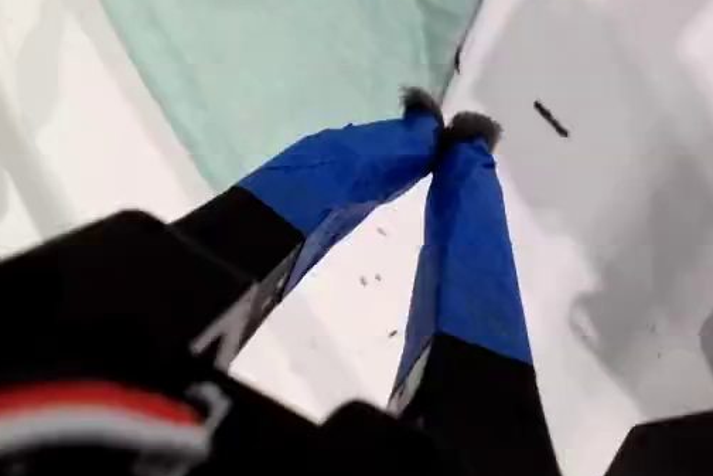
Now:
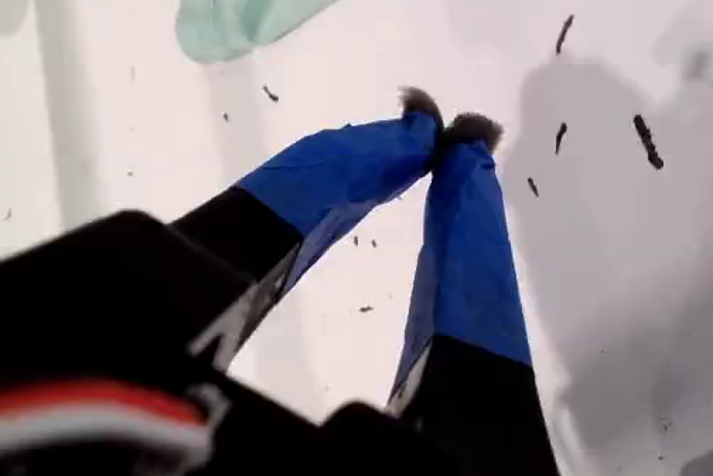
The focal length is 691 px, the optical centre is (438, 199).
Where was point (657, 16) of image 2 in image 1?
out of view
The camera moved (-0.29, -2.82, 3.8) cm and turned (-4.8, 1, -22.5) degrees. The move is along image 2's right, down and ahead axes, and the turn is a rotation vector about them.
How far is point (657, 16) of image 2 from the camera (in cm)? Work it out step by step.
In image 1: out of view, so can't triangulate
Depth ≈ 16.5 cm
